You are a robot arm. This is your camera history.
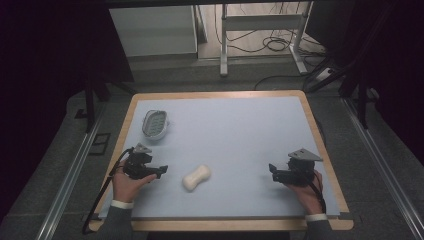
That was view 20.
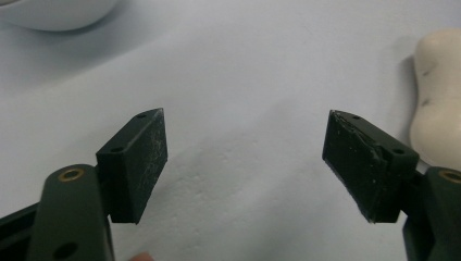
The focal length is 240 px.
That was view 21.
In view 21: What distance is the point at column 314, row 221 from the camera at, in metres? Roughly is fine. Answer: 0.12 metres
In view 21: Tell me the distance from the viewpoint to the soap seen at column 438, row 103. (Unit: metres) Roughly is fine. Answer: 0.13 metres
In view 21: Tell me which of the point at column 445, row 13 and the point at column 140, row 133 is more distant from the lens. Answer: the point at column 445, row 13
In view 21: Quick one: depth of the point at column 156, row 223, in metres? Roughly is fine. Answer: 0.12 metres
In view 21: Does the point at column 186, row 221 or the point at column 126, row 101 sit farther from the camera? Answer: the point at column 126, row 101
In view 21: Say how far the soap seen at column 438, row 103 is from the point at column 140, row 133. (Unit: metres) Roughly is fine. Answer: 0.15 metres
